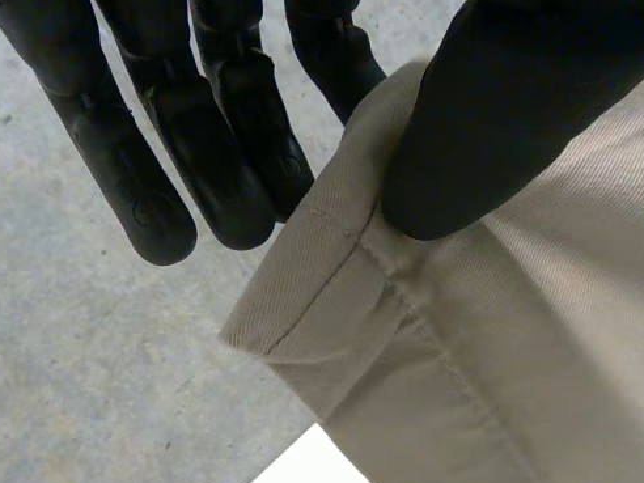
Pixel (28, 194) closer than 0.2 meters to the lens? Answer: No.
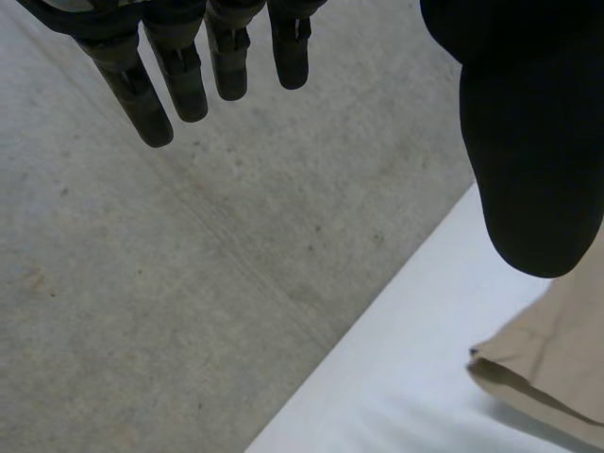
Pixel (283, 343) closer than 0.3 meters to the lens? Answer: No.
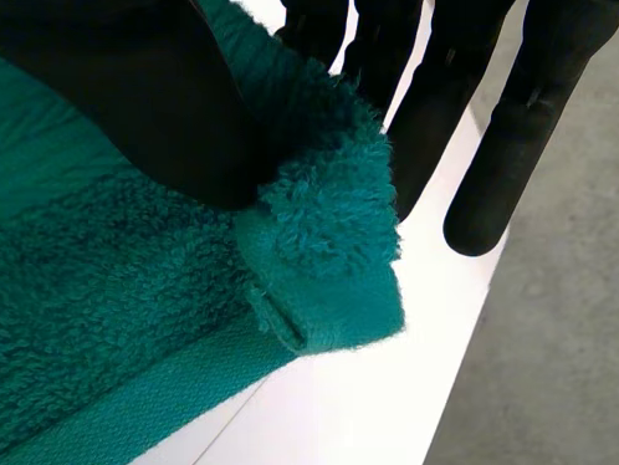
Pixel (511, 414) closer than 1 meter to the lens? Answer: Yes.
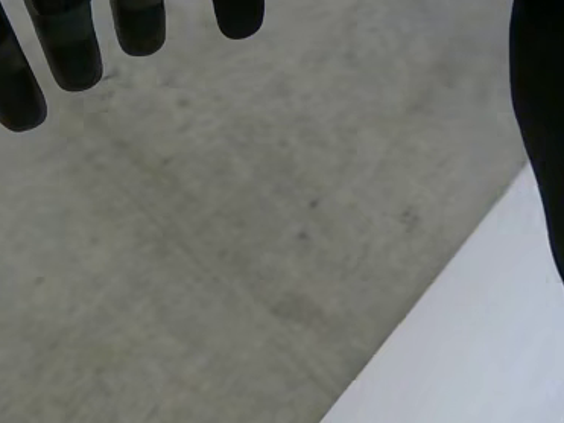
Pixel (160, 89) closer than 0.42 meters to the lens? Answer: No.
